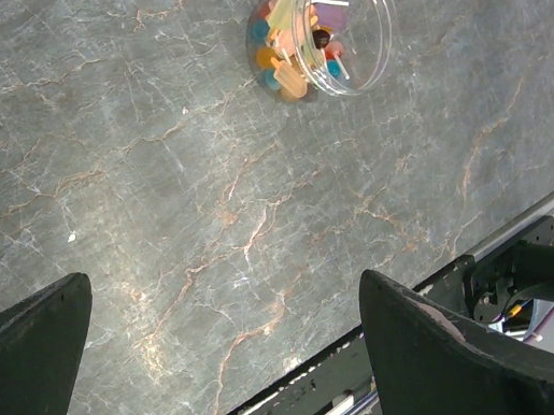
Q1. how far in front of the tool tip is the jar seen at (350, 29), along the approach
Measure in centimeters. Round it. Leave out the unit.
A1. 28

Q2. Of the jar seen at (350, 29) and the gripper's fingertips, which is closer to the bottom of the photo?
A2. The gripper's fingertips

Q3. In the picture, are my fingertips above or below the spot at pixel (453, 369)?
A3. Above

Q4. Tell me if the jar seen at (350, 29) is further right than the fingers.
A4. Yes

